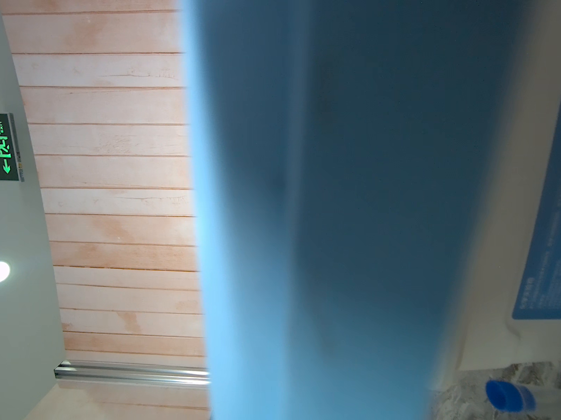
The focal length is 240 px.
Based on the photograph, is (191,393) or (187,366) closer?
(191,393)

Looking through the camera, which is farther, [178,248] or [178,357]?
[178,357]

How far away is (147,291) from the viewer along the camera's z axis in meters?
0.624

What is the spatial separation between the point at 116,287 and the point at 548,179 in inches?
31.88

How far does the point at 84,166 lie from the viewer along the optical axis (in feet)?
1.871

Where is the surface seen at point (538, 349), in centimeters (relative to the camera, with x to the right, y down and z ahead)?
(21.4, 10.8, 20.3)

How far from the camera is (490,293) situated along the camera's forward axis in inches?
7.18

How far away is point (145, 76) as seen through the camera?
0.531m

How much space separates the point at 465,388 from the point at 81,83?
0.950 m

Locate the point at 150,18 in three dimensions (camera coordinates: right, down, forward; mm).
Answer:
(-282, -388, 506)

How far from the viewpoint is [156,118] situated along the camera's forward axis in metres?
0.549

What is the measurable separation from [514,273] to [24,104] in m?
0.917

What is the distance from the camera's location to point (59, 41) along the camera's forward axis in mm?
518

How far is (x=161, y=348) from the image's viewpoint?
0.647 metres

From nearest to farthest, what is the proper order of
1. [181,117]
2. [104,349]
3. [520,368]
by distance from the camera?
[520,368], [181,117], [104,349]

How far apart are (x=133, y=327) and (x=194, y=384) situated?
0.749 ft

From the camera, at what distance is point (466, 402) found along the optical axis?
383 mm
